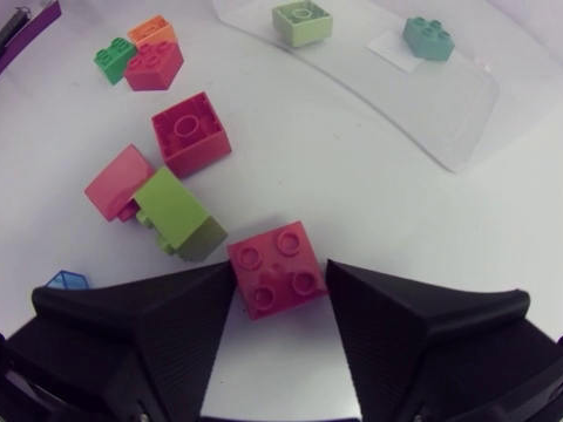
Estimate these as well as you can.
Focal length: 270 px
What's the depth to the surface at (x=219, y=408)?

~9.7cm

Order the surface at (x=338, y=27) and the surface at (x=489, y=232) by distance to the camera: which is closest?

the surface at (x=489, y=232)

what is distance between the surface at (x=338, y=27) and the surface at (x=133, y=210)

~19.8cm

